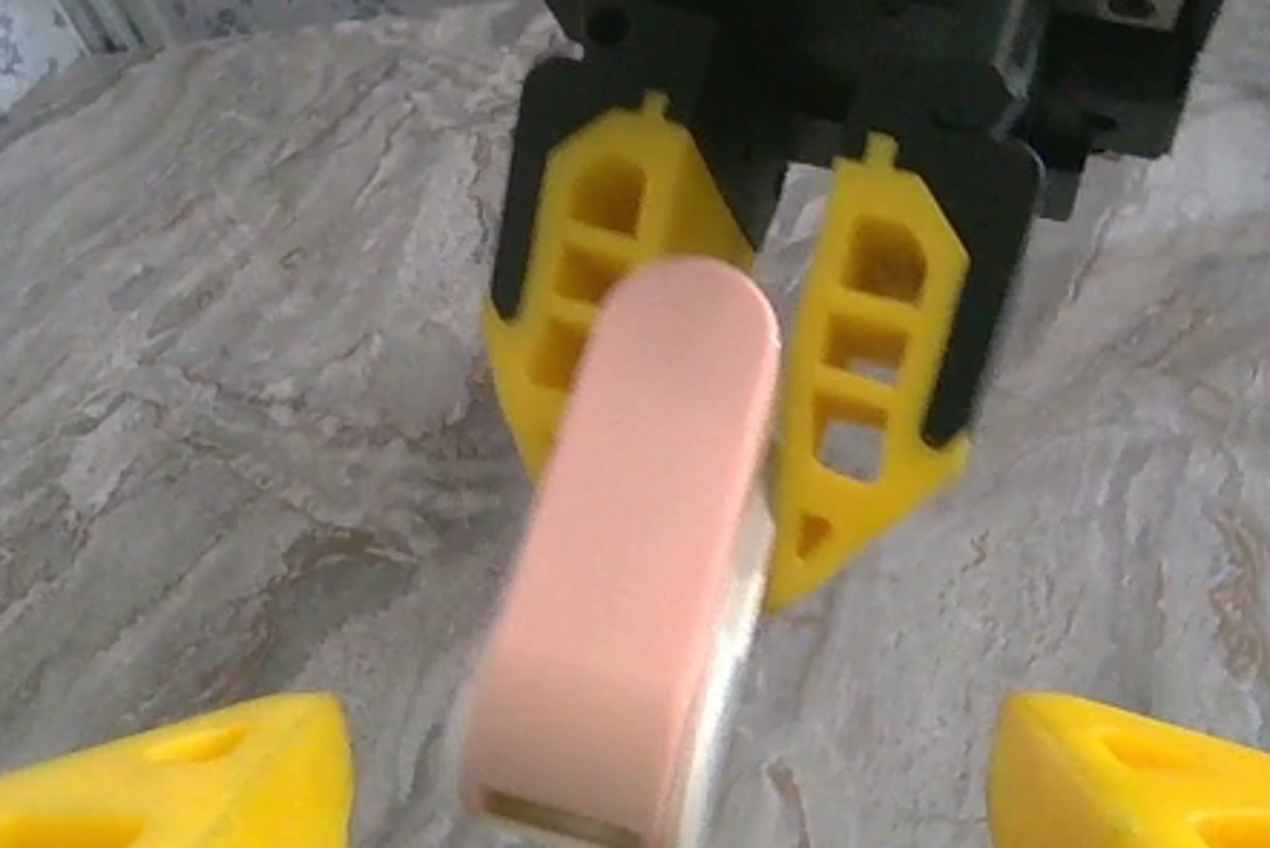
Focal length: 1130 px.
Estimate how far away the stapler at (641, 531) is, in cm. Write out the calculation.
Real span ≈ 6.6 cm
Edge pixels: (564, 842), (710, 259)
Span in pixels = sqrt((710 - 564)^2 + (842 - 259)^2) = 601 px
Distance = focal length * real span / span in pixels = 1130 * 6.6 / 601 = 12.4 cm
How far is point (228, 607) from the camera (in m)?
0.361
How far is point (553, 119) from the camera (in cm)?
15.8
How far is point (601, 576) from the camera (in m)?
0.119
